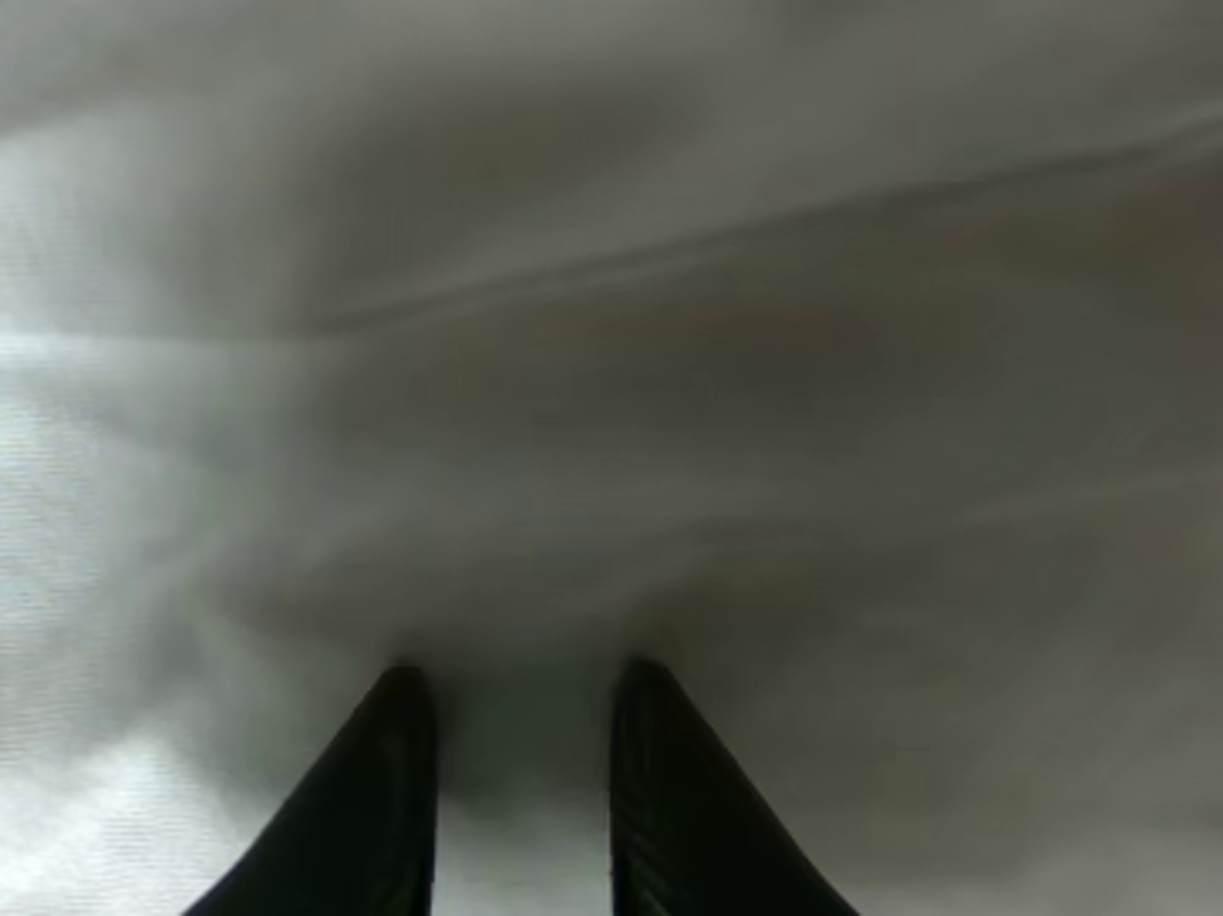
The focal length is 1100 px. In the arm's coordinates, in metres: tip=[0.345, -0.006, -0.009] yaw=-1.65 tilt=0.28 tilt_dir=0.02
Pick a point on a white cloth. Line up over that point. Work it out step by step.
White cloth: at (281, 217)
Spot straight below the gripper: (522, 725)
Offset right in the picture ≈ -0.021 m
Offset up in the picture ≈ 0.046 m
Picture right, in the arm's axes = (cos(yaw), sin(yaw)) = (cos(-1.65), sin(-1.65)) = (-0.079, -0.997)
Picture up, in the arm's axes = (-sin(yaw), cos(yaw)) = (0.997, -0.079)
Move = offset right * picture right + offset up * picture up = -0.021 * (-0.079, -0.997) + 0.046 * (0.997, -0.079) = (0.048, 0.017) m
New position = tip + move = (0.345, -0.006) + (0.048, 0.017) = (0.393, 0.011) m
Length of the move = sqrt(0.048^2 + 0.017^2) = 0.051 m
Lined up before moving (within 0.02 m)? 0.051 >= 0.02, so no
